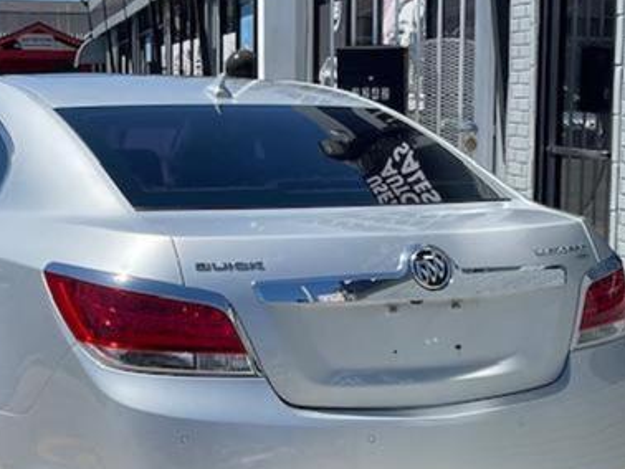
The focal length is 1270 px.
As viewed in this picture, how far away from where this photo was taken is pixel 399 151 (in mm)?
4334

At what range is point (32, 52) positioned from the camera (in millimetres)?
29552

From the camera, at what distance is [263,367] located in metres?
3.23

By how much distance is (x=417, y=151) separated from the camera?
440 cm

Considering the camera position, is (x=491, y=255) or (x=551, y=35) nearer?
(x=491, y=255)

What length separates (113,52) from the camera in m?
34.6

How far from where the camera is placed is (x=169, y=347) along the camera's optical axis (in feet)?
10.5

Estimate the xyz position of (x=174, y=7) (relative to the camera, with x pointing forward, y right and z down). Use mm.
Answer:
(23058, -2484, -4081)

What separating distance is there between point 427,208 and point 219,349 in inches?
36.7

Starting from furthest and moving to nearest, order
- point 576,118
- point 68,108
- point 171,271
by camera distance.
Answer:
point 576,118 → point 68,108 → point 171,271

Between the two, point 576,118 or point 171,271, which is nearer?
point 171,271

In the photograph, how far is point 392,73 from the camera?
27.9 ft

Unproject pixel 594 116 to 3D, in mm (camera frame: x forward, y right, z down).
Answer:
(7151, 1556, -651)

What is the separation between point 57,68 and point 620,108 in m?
26.5

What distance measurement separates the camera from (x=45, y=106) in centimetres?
415

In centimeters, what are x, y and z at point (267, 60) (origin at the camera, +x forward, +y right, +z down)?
(1007, -36, -137)

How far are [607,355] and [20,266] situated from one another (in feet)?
5.56

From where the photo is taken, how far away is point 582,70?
7257 mm

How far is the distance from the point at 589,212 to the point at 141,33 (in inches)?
894

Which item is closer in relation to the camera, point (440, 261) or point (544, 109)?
point (440, 261)

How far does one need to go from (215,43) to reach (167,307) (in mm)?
15424

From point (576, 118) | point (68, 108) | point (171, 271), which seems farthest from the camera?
point (576, 118)

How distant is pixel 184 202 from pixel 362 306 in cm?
68
